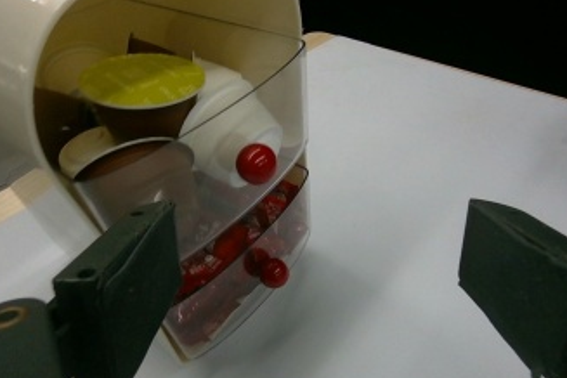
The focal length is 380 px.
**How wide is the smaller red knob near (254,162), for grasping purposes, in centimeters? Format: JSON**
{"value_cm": 1.7}

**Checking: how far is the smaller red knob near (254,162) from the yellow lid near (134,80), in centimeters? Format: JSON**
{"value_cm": 6.4}

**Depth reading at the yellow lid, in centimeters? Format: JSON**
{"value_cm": 16.5}

